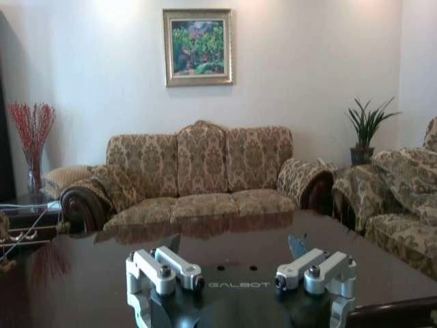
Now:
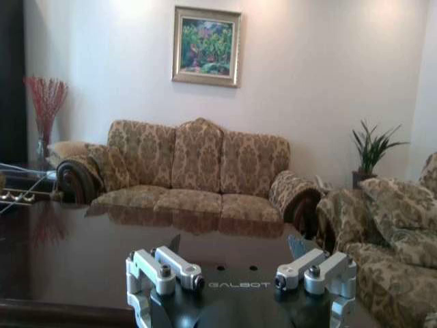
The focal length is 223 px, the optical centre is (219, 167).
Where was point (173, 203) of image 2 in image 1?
[190, 212]
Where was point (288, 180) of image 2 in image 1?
[298, 167]
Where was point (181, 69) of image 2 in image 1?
[174, 73]
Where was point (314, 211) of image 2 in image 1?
[329, 193]
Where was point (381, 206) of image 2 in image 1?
[397, 176]
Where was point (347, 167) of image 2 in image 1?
[344, 144]
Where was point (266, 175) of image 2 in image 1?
[272, 166]
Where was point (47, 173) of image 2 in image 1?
[48, 205]
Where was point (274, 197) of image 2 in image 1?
[284, 187]
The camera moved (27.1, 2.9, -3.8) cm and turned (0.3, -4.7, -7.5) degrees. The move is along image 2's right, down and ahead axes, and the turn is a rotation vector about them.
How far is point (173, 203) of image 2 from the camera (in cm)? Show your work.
Match in image 1: (190, 212)
Lens distortion: small, but non-square pixels can throw off triangulation
Depth by eye ~ 191.2 cm
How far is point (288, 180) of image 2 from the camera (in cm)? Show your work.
Match in image 1: (298, 167)
Lens distortion: small
With the camera's turn undone = (298, 167) rotated by (-0.3, 4.7, 7.5) degrees = (318, 180)
Shift in x = 318 - 288 = 30 px
Pixels from centre = 318 - 219 = 99 px
Depth = (focal length * move right - pixels from centre * move ahead) / shift = (223 * 27.1 - 99 * (-3.8)) / 30 = (6043.3 - (-376.2)) / 30 = 6419.5 / 30 = 214.0 cm
